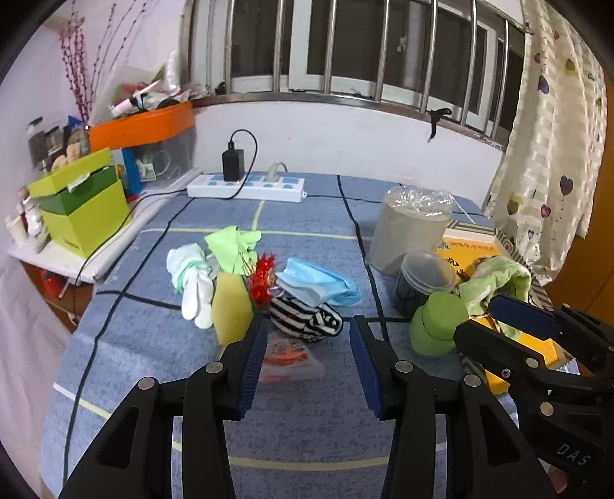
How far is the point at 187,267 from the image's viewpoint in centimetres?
26.3

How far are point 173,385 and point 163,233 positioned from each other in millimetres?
364

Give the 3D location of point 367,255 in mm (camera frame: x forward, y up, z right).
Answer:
(343, 8, 91)

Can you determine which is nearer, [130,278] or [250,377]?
[250,377]

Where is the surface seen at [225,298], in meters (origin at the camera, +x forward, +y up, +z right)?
(0.201, -0.034, -0.073)

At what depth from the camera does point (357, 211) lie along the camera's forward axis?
45.2cm

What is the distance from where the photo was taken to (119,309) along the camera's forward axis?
0.23m

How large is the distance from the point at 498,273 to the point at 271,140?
0.62 m

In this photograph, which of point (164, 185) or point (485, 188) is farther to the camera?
point (485, 188)

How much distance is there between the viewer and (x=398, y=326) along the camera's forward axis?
25.2 cm

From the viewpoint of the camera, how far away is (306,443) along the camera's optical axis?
0.505ft

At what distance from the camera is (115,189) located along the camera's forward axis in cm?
33.9

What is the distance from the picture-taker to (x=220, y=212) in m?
0.42

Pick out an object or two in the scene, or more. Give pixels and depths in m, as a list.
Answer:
- power strip (248, 186): 0.460 m
- yellow sponge (231, 309): 0.196 m
- green cloth (234, 246): 0.314 m
- snack packet (288, 355): 0.208 m
- blue face mask (319, 282): 0.239 m
- black-and-white striped sock (305, 321): 0.225 m

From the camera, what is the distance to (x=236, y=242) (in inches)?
12.40

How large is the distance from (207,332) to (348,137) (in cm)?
59.7

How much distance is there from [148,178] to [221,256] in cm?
42.7

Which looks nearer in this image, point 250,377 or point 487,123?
point 250,377
